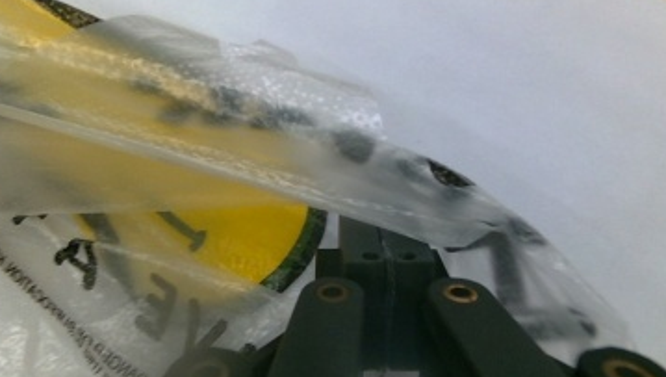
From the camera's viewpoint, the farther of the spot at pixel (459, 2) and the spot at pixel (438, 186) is the spot at pixel (459, 2).
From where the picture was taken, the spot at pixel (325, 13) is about 6 in away.
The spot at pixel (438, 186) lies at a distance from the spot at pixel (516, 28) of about 3 in.
